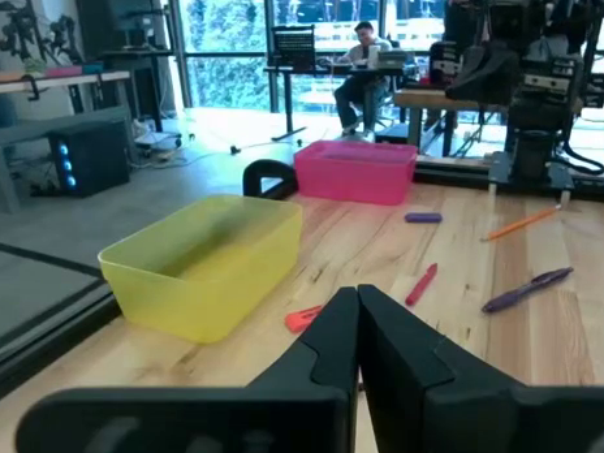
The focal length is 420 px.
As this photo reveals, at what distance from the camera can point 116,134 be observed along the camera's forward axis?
3237 millimetres

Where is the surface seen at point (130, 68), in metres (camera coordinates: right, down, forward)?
(-1.485, -1.374, 3.707)

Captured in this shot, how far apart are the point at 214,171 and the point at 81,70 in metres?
1.20

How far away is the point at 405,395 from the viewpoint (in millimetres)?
65

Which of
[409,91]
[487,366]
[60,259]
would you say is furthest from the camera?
[60,259]

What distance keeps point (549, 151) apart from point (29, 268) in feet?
7.84

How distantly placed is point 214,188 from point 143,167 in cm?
89.8

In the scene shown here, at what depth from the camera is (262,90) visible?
4.48 m

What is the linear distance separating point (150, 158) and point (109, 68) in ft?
2.65

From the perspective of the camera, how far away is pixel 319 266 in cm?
48.1

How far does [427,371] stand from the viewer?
6.1 centimetres

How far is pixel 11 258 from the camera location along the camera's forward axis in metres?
2.31

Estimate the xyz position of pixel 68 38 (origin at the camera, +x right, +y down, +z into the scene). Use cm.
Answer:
(-180.2, -145.2, 329.8)

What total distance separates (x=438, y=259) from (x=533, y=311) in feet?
0.40

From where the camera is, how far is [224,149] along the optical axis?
4.18 metres

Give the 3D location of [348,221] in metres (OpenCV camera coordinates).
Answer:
(0.065, -0.006, 0.592)

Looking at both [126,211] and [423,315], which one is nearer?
[423,315]

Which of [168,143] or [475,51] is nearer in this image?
[475,51]

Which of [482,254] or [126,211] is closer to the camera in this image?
[482,254]

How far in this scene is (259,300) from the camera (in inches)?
16.31

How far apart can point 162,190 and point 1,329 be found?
5.369ft

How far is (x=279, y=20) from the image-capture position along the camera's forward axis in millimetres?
3979

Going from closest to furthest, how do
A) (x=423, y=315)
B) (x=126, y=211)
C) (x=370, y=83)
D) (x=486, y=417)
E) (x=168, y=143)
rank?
(x=486, y=417) → (x=423, y=315) → (x=126, y=211) → (x=370, y=83) → (x=168, y=143)
